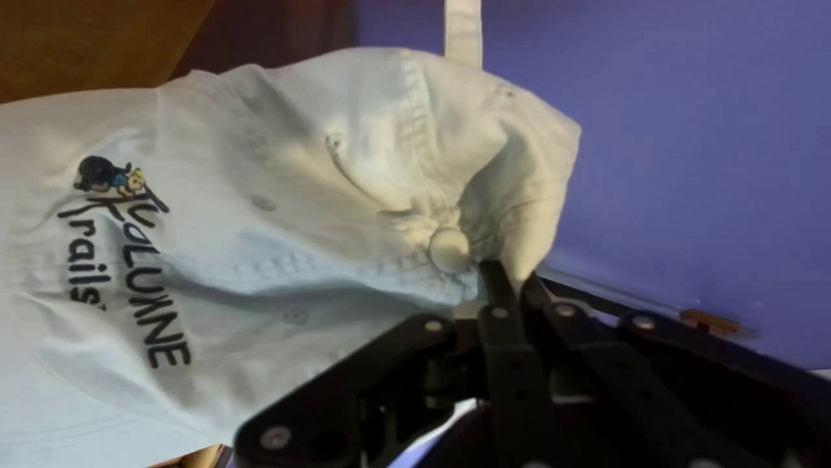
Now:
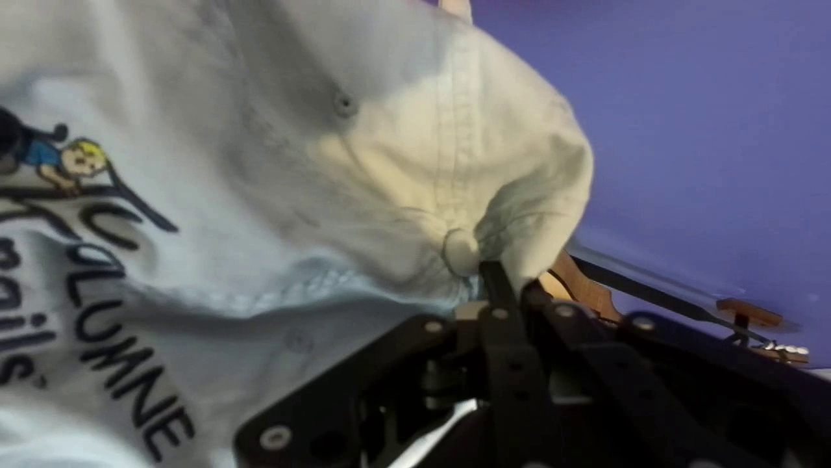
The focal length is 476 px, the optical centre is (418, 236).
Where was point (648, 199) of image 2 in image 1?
[600, 222]
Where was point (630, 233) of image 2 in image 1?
[590, 254]
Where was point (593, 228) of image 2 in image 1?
[557, 251]
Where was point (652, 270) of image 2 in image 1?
[616, 287]
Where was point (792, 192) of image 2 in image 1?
[719, 210]
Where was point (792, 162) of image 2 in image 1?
[713, 185]
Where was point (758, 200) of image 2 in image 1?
[693, 219]
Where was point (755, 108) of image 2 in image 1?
[672, 142]
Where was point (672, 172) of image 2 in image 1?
[615, 198]
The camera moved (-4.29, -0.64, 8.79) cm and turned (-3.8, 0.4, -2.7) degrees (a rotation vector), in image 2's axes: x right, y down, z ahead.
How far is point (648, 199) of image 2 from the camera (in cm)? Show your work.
Match in image 1: (600, 222)
Lens distortion: small
Corrected for the turn = (600, 222) rotated by (3.8, -0.4, 2.7) degrees = (598, 199)
Disparity in x = 598 - 648 = -50 px
Pixels from centre = 598 - 418 = 180 px
Depth = (focal length * move right - pixels from centre * move ahead) / disparity = (476 * (-4.29) - 180 * 8.79) / (-50) = (-2042.04 - 1582.2) / (-50) = -3624.24 / (-50) = 72.5 cm
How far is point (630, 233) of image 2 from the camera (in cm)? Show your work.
Match in image 1: (590, 254)
Lens distortion: small
Corrected for the turn = (590, 254) rotated by (3.8, -0.4, 2.7) degrees = (586, 230)
Disparity in x = 586 - 630 = -44 px
Pixels from centre = 586 - 418 = 168 px
Depth = (focal length * move right - pixels from centre * move ahead) / disparity = (476 * (-4.29) - 168 * 8.79) / (-44) = (-2042.04 - 1476.72) / (-44) = -3518.76 / (-44) = 80.0 cm
